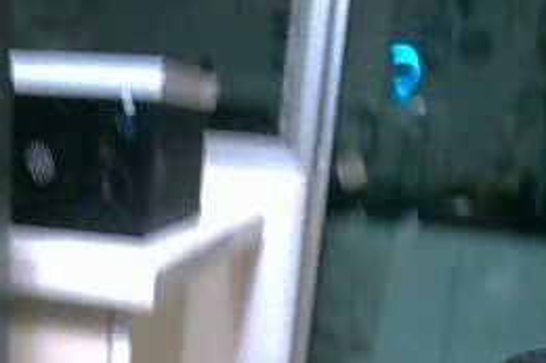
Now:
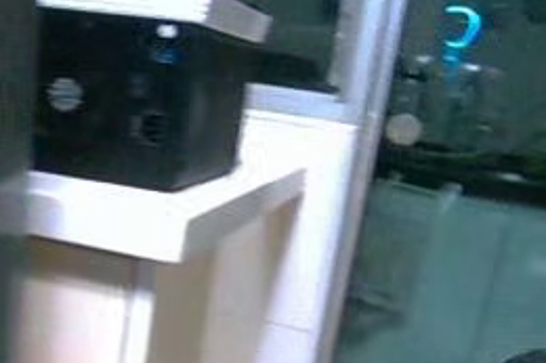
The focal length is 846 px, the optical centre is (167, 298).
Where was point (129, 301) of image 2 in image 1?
[107, 345]
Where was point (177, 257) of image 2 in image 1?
[150, 301]
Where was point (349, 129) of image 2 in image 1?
[301, 174]
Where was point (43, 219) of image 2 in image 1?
[24, 275]
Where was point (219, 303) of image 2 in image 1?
[192, 341]
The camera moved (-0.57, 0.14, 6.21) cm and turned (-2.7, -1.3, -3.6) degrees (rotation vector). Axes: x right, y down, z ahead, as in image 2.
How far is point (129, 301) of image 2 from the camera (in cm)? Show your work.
Same point in image 1: (107, 345)
Lens distortion: small
Without the rotation = (107, 345) rotated by (2.7, 1.3, 3.6) degrees = (125, 302)
Shift in x = 125 - 129 = -4 px, too small to triangulate
Estimated depth ≈ 65.4 cm
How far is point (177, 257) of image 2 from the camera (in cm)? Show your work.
Same point in image 1: (150, 301)
Lens distortion: small
Without the rotation = (150, 301) rotated by (2.7, 1.3, 3.6) degrees = (170, 261)
Shift in x = 170 - 177 = -7 px, too small to triangulate
Estimated depth ≈ 61.5 cm
